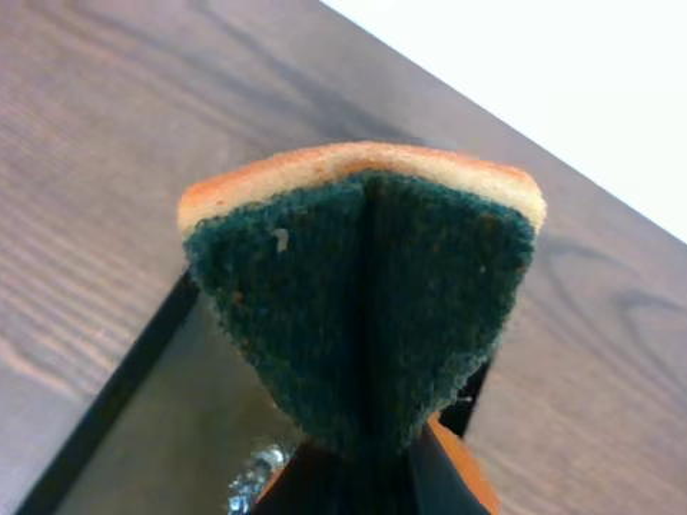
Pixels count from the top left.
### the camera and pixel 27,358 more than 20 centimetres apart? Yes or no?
Yes

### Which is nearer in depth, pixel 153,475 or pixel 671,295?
pixel 153,475

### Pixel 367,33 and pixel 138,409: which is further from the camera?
pixel 367,33

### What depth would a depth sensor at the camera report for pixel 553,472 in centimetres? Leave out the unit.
31.9

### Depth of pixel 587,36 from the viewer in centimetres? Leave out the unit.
31.3

